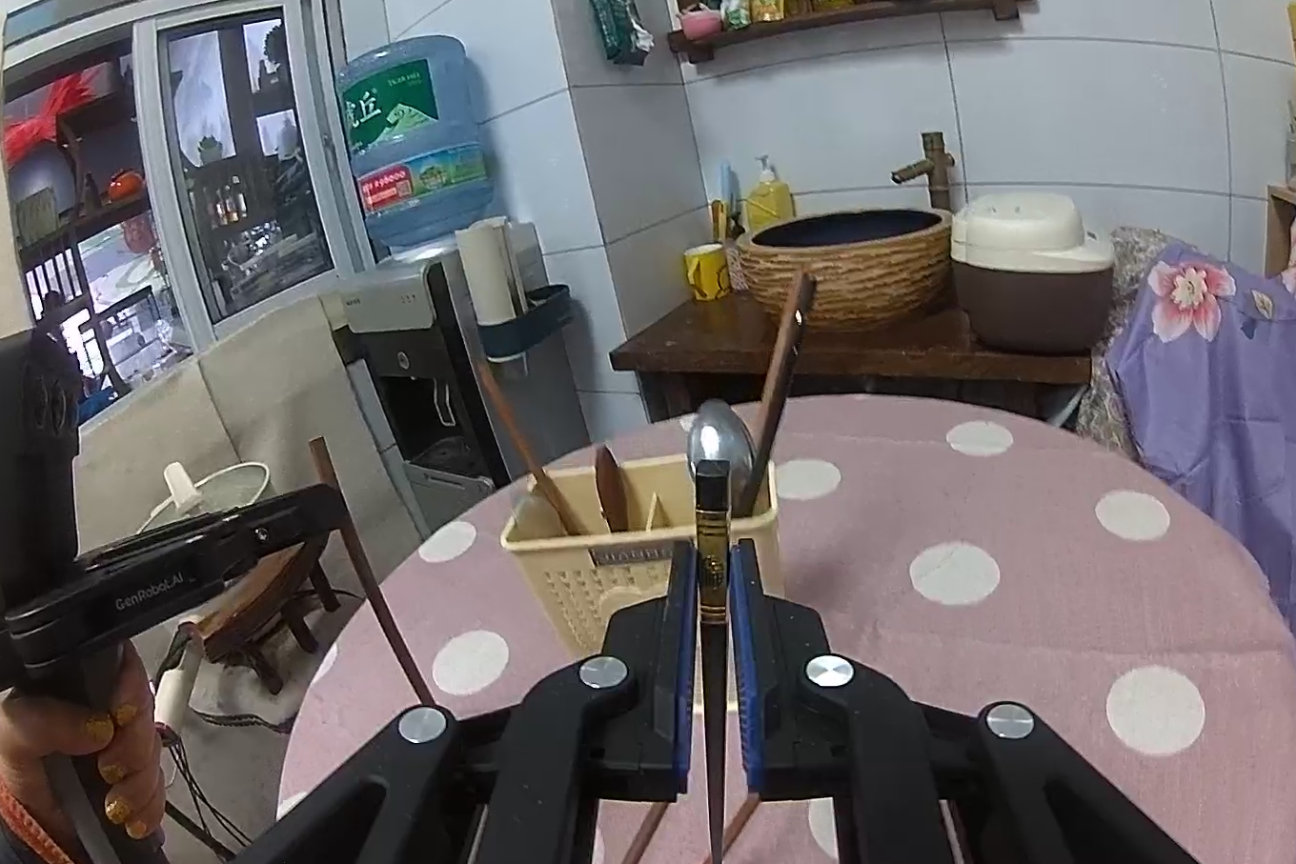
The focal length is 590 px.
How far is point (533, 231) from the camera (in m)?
1.064
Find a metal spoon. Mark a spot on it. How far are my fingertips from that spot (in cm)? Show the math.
Where the fingertips would meet: at (716, 570), depth ≈ 12.9 cm
Metal spoon: at (718, 436), depth ≈ 31.8 cm
Ahead = object depth - fingertip depth = 31.8 - 12.9 = 18.9 cm
Right of the fingertips ≈ 0.2 cm
Down from the fingertips ≈ -2.1 cm
Distance = √(ahead² + right² + down²) = √(18.9² + 0.2² + (-2.1)²) = 19.0 cm
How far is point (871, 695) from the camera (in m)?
0.073
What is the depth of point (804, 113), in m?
1.116
